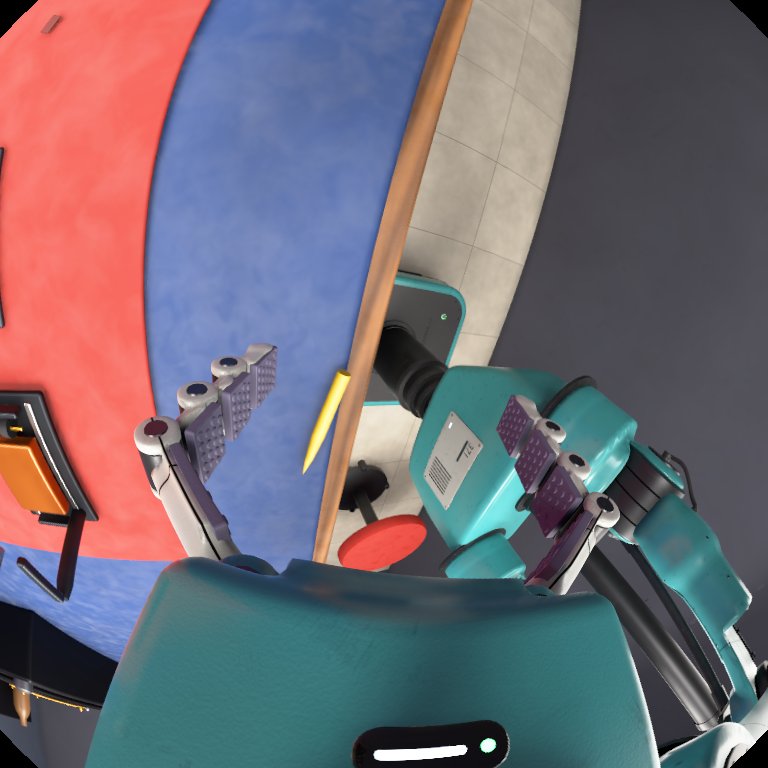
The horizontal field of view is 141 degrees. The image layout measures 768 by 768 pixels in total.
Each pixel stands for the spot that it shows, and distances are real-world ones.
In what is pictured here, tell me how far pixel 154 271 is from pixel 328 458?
1.032 ft

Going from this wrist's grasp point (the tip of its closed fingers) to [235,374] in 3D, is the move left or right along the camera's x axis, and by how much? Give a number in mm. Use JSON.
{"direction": "left", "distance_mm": 62}

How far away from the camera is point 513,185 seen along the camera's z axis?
1.096 metres

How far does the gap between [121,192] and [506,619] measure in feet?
1.065

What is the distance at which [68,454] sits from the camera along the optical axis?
0.763ft

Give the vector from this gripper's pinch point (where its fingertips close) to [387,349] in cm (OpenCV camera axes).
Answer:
(0.5, -10.1, 73.2)

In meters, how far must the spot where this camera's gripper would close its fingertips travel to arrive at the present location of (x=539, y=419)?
0.070

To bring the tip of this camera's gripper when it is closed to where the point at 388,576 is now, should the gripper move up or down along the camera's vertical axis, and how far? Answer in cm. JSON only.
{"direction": "down", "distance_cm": 2.9}

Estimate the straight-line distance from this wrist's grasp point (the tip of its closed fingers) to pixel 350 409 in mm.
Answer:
315

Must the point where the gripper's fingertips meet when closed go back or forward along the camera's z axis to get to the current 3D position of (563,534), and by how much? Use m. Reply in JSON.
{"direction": "back", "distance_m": 0.066}

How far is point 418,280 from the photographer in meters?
0.935

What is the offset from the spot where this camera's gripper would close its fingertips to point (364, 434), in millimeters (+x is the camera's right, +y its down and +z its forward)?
(-101, 246, 1371)

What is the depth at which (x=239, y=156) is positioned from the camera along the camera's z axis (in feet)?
0.625

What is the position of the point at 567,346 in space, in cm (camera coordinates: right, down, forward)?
(78.3, -16.0, 116.5)

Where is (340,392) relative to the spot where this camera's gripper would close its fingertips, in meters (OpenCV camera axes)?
(-0.053, 0.006, 0.192)

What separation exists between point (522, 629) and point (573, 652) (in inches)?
0.42

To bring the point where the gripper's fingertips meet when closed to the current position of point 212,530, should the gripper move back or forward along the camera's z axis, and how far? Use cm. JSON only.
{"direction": "back", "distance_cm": 9.4}

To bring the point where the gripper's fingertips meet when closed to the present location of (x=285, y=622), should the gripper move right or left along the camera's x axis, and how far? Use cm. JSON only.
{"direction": "left", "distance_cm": 1.7}

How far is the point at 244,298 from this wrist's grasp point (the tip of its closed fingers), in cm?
19.2

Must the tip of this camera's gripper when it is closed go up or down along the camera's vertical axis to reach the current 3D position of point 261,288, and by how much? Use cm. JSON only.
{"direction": "up", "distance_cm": 9.1}
